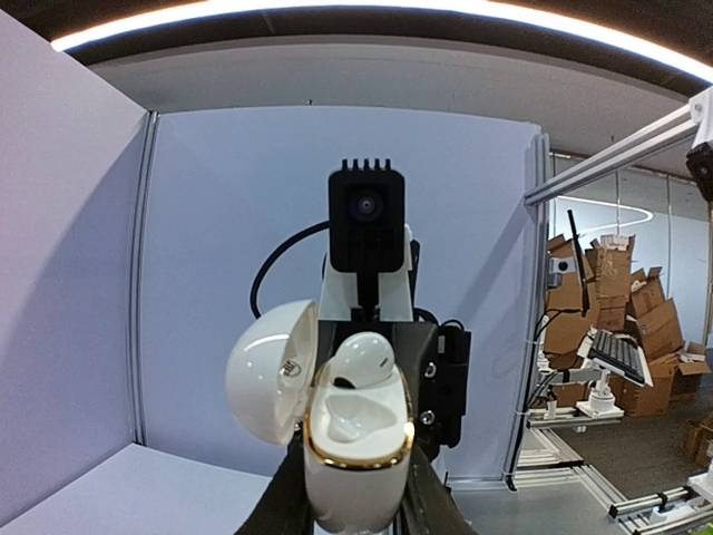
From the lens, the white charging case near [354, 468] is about 0.06 meters away.
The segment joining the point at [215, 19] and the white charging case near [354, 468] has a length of 2.87 meters.
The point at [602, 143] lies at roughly 2.92 meters from the camera.
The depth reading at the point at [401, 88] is 2.71 meters.
